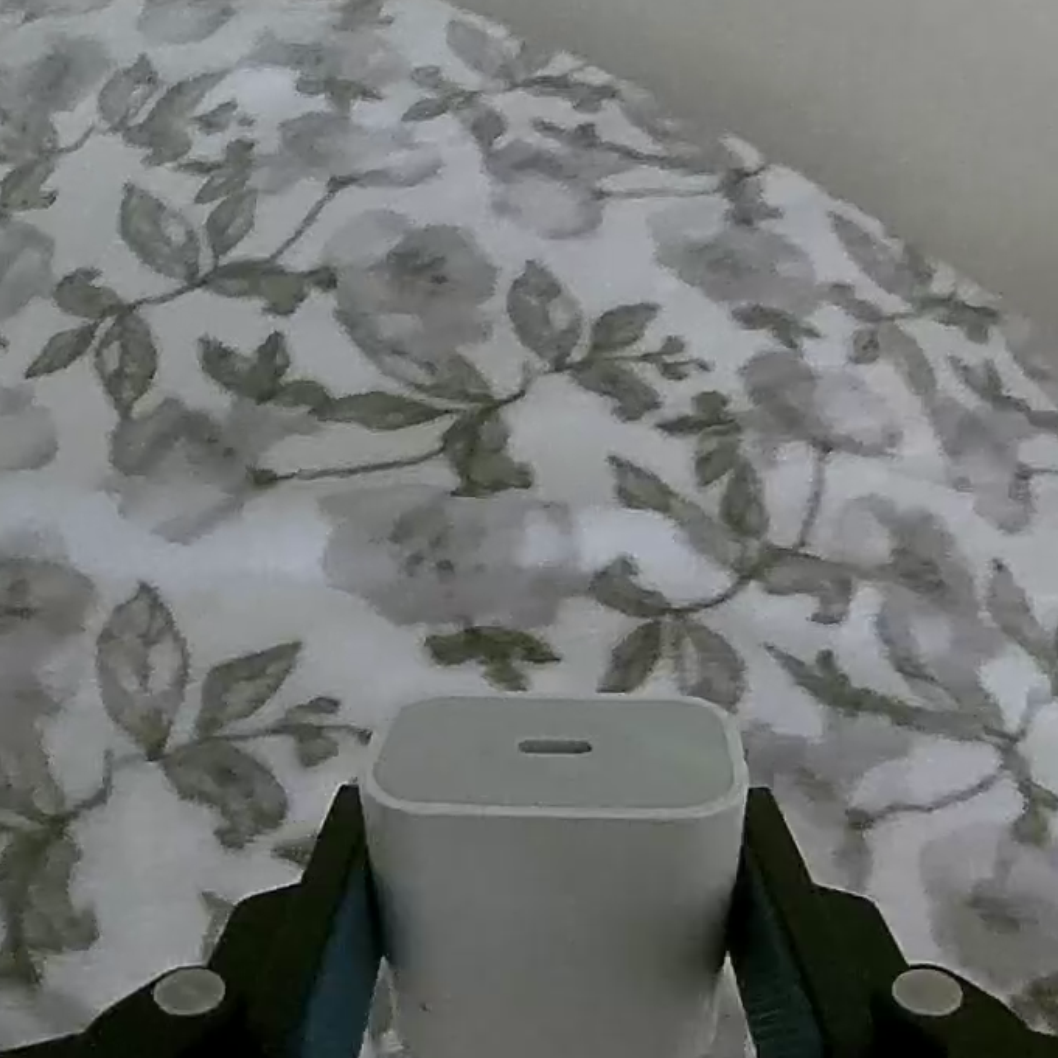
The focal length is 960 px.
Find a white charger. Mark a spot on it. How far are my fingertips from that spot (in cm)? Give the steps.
Where the fingertips would meet: pixel (545, 820), depth ≈ 13.1 cm
White charger: pixel (555, 872), depth ≈ 9.8 cm
Forward = object depth - fingertip depth = 9.8 - 13.1 = -3.3 cm
Right of the fingertips ≈ 0.1 cm
Down from the fingertips ≈ -0.3 cm
Distance = √(forward² + right² + down²) = √((-3.3)² + 0.1² + (-0.3)²) = 3.3 cm
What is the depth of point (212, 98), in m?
0.36
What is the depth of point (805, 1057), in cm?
7.5
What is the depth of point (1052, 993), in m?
0.26
